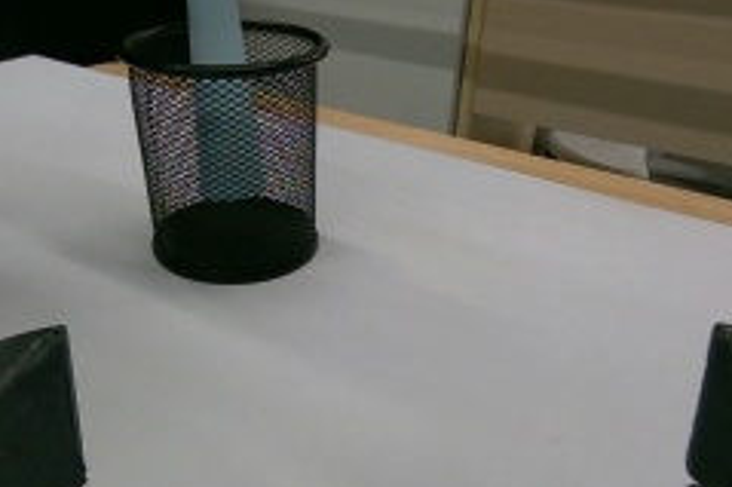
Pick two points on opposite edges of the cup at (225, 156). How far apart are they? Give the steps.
Physical span ≈ 9.6 cm
Edge pixels: (225, 65), (225, 283)
Apparent span = 283 - 65 = 218 px
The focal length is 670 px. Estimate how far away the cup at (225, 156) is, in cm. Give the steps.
Distance from the camera = focal length · physical span / apparent span = 670 · 9.6 / 218 = 29.5 cm
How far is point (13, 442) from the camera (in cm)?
7.5
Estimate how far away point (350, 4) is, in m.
1.534
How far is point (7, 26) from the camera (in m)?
1.186
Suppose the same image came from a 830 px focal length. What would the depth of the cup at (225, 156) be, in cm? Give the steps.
Distance from the camera = focal length · physical span / apparent span = 830 · 9.6 / 218 = 36.6 cm
